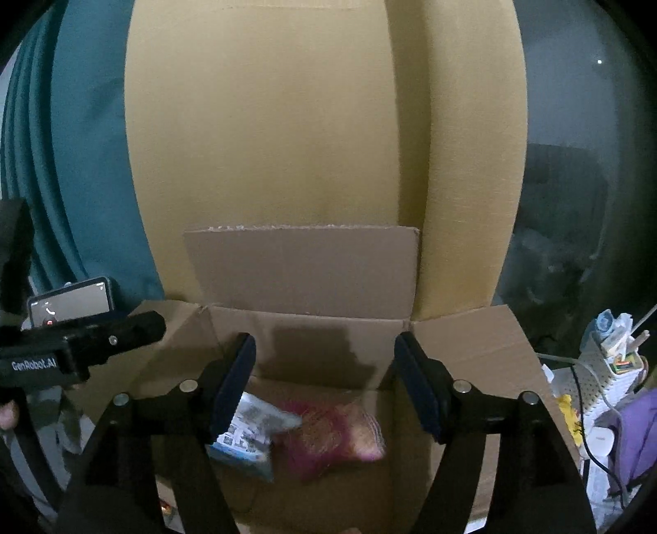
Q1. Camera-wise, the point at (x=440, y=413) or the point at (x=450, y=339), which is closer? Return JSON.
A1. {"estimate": "point at (x=440, y=413)"}

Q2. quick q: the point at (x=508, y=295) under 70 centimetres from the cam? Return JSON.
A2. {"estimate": true}

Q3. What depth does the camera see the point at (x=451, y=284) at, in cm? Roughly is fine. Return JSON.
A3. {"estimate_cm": 23}

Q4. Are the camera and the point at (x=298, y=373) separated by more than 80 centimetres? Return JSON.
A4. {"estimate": false}

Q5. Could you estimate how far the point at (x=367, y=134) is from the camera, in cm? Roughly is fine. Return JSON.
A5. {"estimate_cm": 23}

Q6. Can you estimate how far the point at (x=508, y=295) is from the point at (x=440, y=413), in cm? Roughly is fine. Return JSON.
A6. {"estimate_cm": 63}

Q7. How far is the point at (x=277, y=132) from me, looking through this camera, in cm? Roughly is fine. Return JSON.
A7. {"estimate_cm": 23}

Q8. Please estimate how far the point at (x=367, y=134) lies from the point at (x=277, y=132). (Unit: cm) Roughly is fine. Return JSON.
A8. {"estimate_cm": 9}

